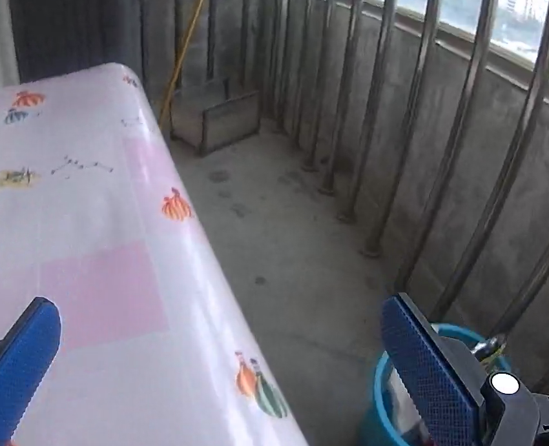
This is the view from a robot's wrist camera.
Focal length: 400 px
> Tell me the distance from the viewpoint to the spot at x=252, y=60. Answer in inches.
67.3 in
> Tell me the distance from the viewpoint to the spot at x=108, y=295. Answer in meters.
0.271 m
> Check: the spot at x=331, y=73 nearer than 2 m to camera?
yes
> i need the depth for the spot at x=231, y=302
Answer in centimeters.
30.3 cm
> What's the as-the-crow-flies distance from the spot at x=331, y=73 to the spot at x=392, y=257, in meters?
0.593 m
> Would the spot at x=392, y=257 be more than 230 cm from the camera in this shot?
no
